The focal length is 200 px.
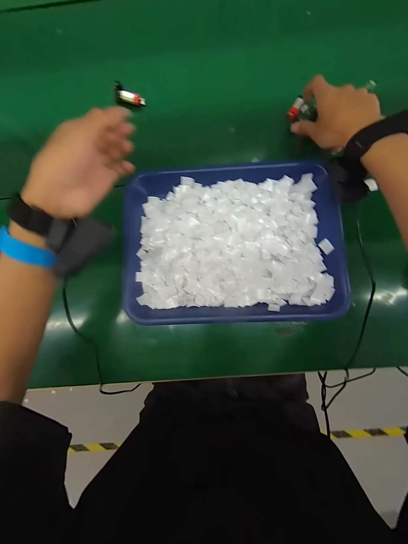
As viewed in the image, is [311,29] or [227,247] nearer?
[227,247]

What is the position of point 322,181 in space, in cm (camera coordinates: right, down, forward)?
(19.0, -14.5, 32.6)

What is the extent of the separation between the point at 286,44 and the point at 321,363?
63.5 cm

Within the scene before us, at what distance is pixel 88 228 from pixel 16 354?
0.167 metres

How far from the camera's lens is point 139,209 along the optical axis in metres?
0.344

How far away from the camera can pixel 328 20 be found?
39.5 centimetres

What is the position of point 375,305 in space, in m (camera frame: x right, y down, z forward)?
(0.294, 0.057, 0.348)

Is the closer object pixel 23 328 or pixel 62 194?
pixel 62 194

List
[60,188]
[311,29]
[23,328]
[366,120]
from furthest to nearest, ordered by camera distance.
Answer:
[311,29]
[366,120]
[23,328]
[60,188]

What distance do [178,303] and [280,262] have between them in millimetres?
173

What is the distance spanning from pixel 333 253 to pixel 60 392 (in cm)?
53.7

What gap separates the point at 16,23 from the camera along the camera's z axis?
498 millimetres

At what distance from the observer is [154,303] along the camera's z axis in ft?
1.061

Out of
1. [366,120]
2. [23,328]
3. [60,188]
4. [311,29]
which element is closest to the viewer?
[60,188]

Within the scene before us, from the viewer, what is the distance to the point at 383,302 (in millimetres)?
336

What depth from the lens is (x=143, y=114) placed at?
449 mm

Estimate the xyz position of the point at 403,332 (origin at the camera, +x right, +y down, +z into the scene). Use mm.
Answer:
(303, 92, 310)

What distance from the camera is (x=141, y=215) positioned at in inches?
13.65

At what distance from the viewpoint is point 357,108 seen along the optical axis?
0.267 m

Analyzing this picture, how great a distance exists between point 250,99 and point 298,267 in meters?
0.425

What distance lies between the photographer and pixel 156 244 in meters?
0.341

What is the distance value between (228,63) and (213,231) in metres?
0.401

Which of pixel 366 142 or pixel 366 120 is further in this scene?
pixel 366 120
